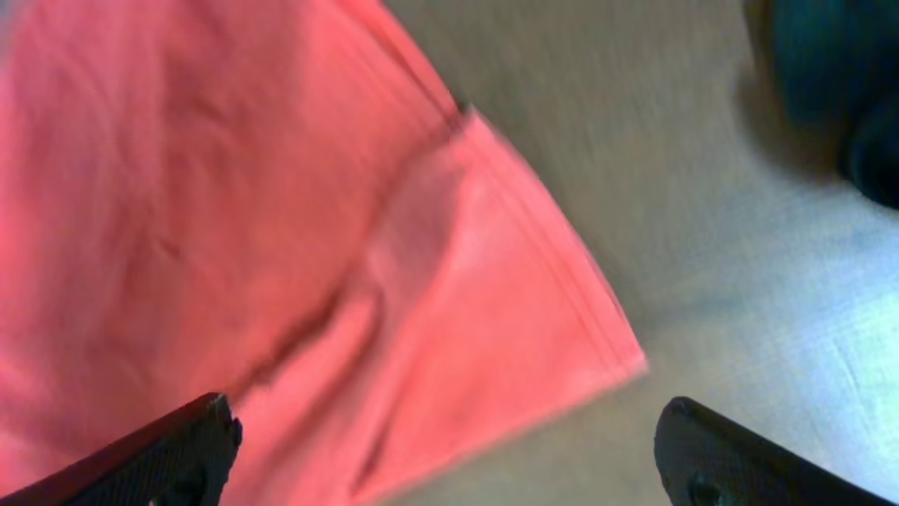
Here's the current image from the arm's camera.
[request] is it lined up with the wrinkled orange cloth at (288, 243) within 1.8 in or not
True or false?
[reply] false
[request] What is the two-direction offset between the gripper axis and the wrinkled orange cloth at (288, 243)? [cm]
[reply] Left: 8.2 cm, down: 2.3 cm.
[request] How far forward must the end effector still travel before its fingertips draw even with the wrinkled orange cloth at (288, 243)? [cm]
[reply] Approximately 14.3 cm.
